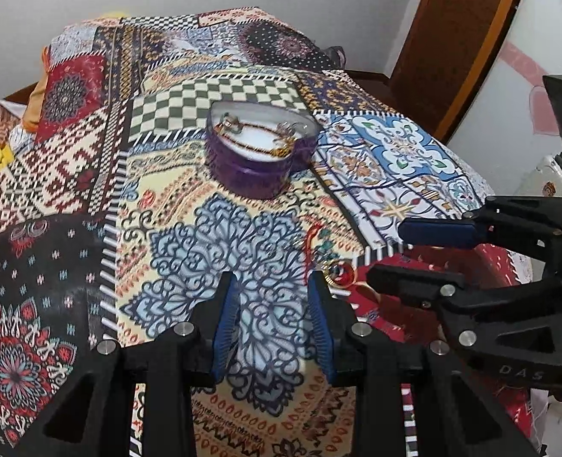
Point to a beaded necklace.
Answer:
(261, 142)

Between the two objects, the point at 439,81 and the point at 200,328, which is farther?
the point at 439,81

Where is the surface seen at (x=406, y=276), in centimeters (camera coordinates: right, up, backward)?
(6.4, -2.5, -12.1)

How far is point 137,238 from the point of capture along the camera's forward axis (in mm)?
161

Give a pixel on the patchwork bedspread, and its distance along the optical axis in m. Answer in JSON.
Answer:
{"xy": [59, 203], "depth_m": 0.158}

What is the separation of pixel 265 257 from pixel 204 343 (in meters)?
0.089

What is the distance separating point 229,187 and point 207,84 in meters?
0.166

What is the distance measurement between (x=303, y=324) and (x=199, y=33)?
769 millimetres

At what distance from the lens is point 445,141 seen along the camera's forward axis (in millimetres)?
1083

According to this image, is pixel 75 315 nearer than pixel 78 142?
Yes

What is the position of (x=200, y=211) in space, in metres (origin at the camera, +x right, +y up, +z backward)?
(-0.054, 0.011, -0.171)

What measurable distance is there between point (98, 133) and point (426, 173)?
35.2cm

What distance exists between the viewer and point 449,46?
3.992 ft

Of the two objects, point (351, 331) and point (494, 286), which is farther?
point (494, 286)

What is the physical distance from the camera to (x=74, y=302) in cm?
11.9

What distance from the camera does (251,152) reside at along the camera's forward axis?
7.13 inches

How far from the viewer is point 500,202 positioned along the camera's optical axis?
0.127 meters

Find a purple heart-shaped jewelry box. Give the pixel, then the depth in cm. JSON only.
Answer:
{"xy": [250, 175], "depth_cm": 17.5}

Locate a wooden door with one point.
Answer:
(466, 23)

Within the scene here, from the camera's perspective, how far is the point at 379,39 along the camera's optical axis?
1.573m

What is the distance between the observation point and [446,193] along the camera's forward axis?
236mm
